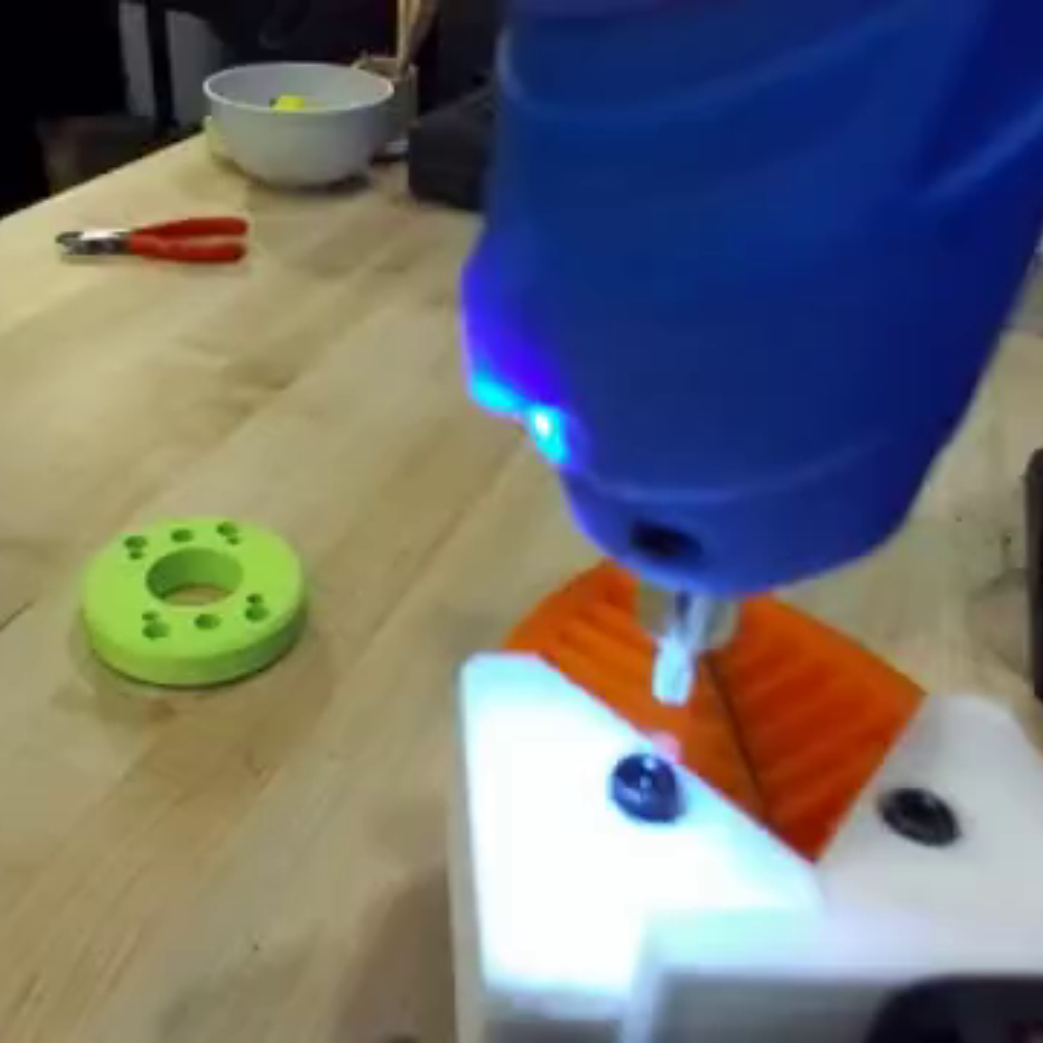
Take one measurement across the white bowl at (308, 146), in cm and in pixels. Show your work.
Real size ~ 13.5 cm
Opposite edges: (215, 126), (386, 126)
Size in pixels = 386 - 215 = 171 px
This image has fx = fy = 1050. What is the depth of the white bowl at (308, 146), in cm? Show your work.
Depth = focal length * real size / size in pixels = 1050 * 13.5 / 171 = 82.9 cm
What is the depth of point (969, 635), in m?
0.442
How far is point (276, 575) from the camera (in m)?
0.425
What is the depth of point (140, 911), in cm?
32.3
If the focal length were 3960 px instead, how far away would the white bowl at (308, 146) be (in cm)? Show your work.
Depth = focal length * real size / size in pixels = 3960 * 13.5 / 171 = 312.6 cm
